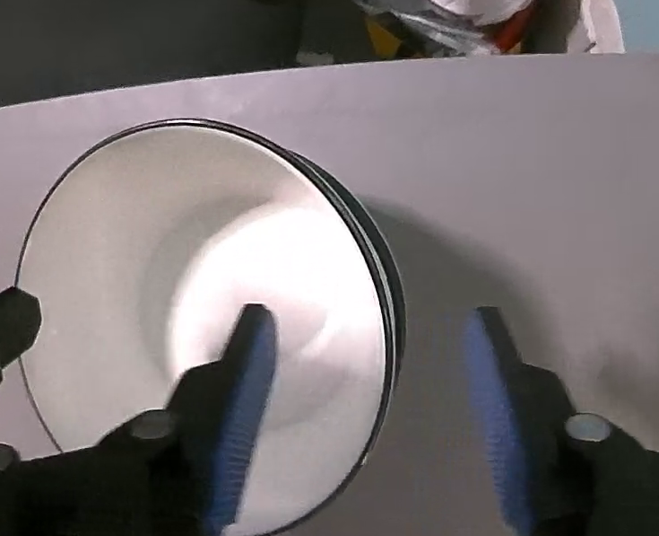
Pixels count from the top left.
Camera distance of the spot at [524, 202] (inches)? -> approx. 8.0 inches
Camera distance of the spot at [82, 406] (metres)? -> approx. 0.159 metres
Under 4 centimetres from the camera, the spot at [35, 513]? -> no
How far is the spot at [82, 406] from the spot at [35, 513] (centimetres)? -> approx. 9.3 centimetres
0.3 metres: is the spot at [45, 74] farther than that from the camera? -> yes
